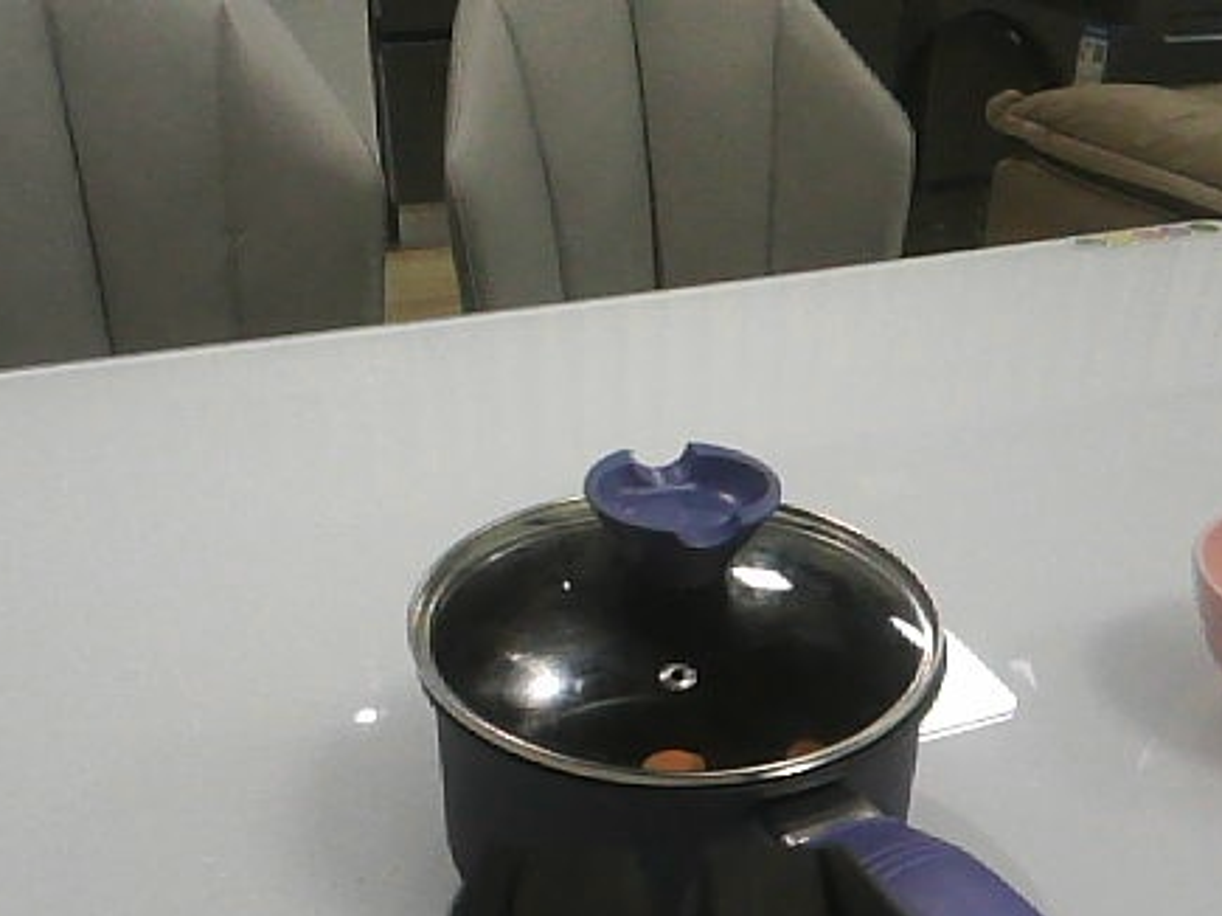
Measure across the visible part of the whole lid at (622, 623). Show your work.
Real span ≈ 16.8 cm
Opposite edges: (415, 647), (922, 589)
Apparent span = √((922 − 415)² + (647 − 589)²) = 510 px
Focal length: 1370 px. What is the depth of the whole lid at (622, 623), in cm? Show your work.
Distance = focal length × real span ÷ apparent span = 1370 × 16.8 ÷ 510 = 45.1 cm
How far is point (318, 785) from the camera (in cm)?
51.1
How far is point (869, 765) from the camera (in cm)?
39.8
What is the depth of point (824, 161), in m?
1.385
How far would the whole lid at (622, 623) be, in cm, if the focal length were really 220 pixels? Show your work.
Distance = focal length × real span ÷ apparent span = 220 × 16.8 ÷ 510 = 7.2 cm
